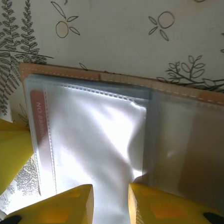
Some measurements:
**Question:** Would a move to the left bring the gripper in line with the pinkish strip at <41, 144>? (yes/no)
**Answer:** yes

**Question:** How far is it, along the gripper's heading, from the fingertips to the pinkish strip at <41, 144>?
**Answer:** about 3.6 cm

